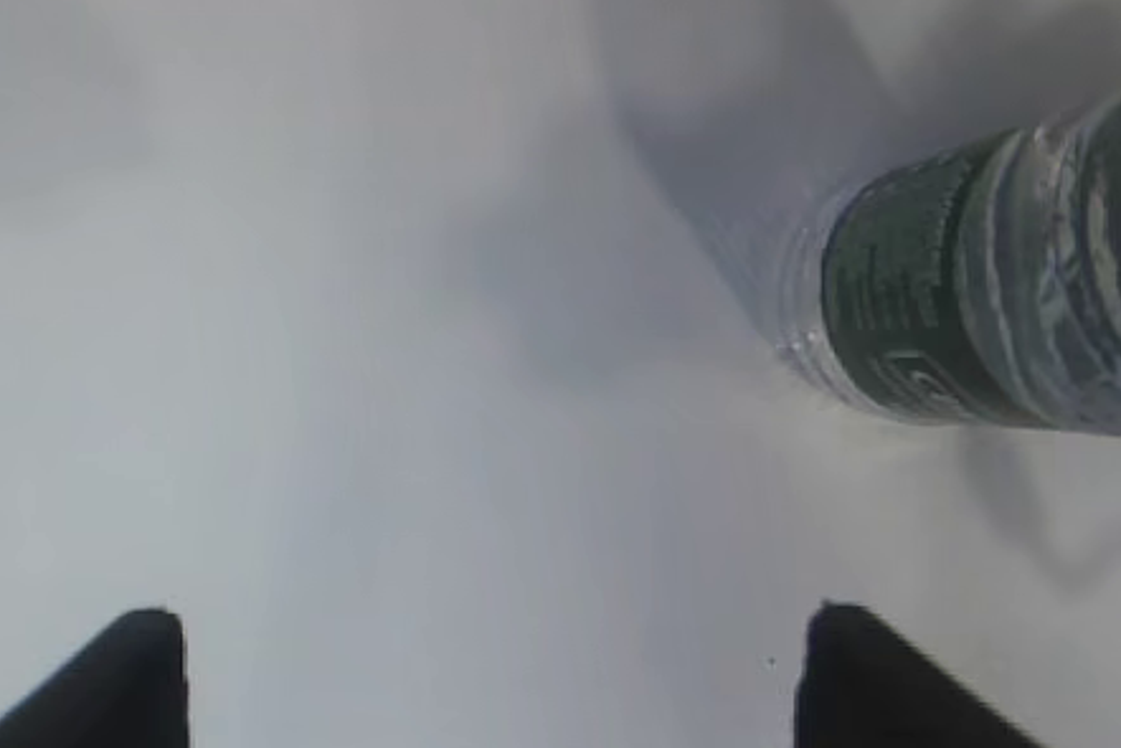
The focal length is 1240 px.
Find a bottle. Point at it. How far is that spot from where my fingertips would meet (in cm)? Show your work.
Where the fingertips would meet: pixel (495, 697), depth: about 12.0 cm
Bottle: pixel (1076, 270), depth: about 19.0 cm
Ahead = object depth - fingertip depth = 19.0 - 12.0 = 7.0 cm
Right of the fingertips: about 8.9 cm
Down from the fingertips: about -4.7 cm
Straight-line distance = sqrt(ahead^2 + right^2 + down^2) = sqrt(7.0^2 + 8.9^2 + (-4.7)^2) = 12.3 cm
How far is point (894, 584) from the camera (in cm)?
29.6
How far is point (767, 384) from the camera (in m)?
0.291
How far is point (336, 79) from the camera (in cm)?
27.6
